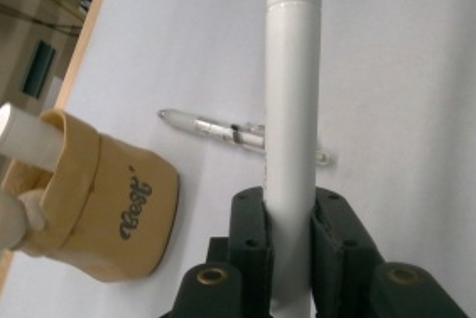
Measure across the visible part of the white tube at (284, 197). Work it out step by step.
Real size ≈ 1.2 cm
Edge pixels: (264, 197), (314, 198)
Size in the image = √((314 − 264)² + (198 − 197)²) = 50 px
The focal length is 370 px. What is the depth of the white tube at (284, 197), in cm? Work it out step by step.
Depth = focal length × real size / size in the image = 370 × 1.2 / 50 = 8.9 cm
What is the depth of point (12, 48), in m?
1.293
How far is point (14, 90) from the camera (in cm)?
130.1
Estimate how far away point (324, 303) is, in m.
0.083
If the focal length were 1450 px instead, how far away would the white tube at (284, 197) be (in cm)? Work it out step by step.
Depth = focal length × real size / size in the image = 1450 × 1.2 / 50 = 34.8 cm
